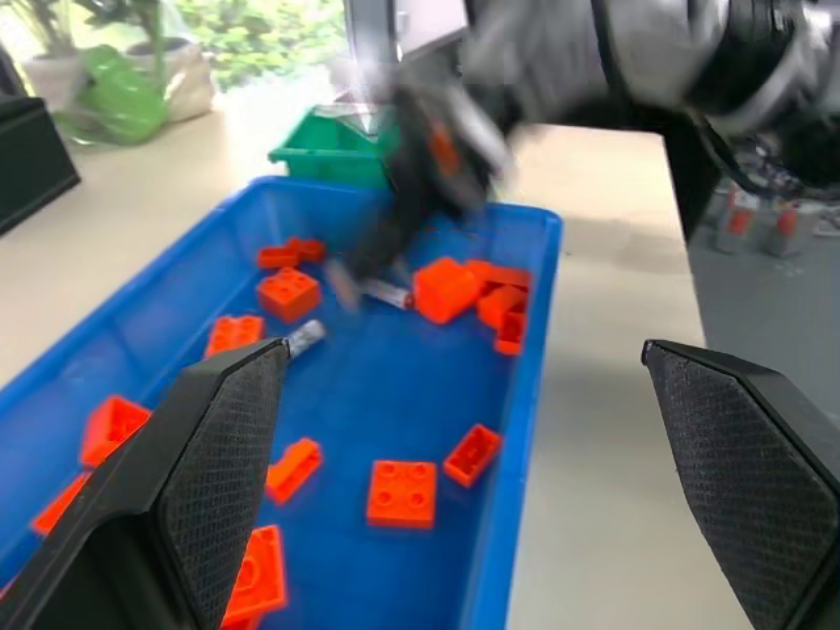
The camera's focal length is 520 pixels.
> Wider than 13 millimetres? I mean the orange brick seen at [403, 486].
yep
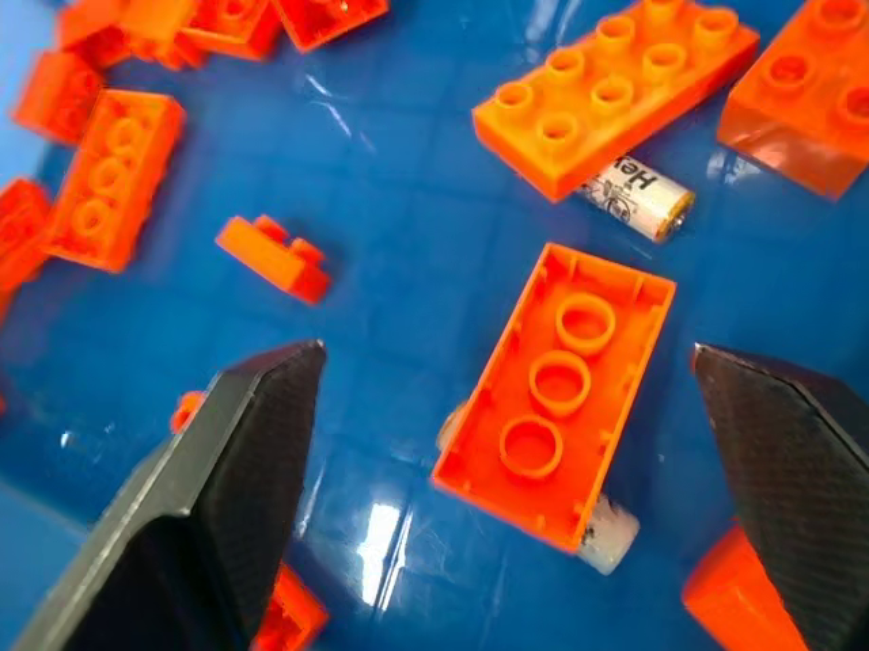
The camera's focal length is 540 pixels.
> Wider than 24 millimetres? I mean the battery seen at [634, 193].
nope
